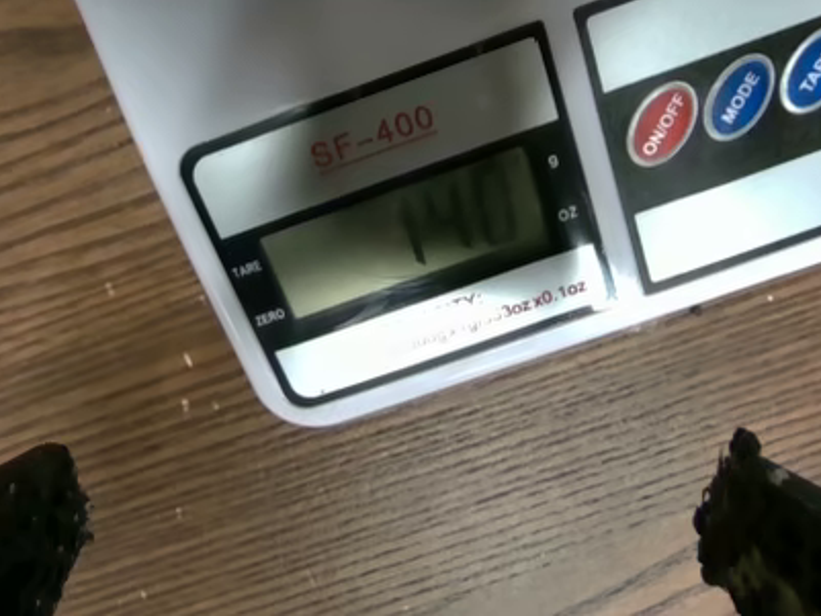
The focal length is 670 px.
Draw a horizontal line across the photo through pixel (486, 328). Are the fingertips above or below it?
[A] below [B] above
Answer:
[A] below
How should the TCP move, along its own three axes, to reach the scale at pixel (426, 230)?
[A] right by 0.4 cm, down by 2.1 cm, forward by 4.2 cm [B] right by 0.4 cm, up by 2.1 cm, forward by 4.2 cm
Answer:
[B] right by 0.4 cm, up by 2.1 cm, forward by 4.2 cm
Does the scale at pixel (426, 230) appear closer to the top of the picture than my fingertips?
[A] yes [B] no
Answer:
[A] yes
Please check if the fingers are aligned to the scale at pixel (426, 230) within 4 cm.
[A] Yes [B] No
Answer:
[A] Yes
